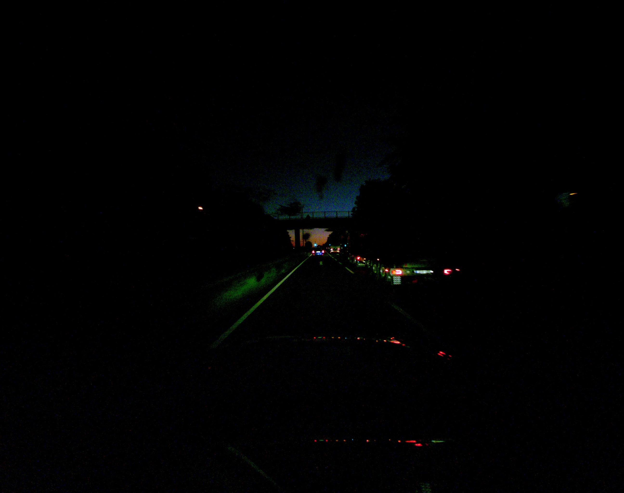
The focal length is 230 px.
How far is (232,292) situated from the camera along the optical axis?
5.83 metres

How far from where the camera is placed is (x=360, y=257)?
572 inches

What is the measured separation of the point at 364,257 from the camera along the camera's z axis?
41.4 feet

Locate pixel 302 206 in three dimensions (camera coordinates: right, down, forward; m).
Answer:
(-3.37, -8.95, 55.13)

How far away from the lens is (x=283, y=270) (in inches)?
536

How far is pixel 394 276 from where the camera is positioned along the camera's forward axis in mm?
7838

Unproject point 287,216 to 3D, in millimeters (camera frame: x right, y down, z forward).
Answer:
(-4452, -4339, 35917)

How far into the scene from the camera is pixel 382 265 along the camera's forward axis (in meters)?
9.05

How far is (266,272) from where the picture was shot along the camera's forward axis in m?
8.78

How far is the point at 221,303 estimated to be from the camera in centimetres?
504

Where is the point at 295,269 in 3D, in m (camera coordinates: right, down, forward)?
(-1.36, 1.56, 14.94)

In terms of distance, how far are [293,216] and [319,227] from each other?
5.74 metres

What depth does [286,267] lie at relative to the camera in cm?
1500

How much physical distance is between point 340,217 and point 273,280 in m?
26.4
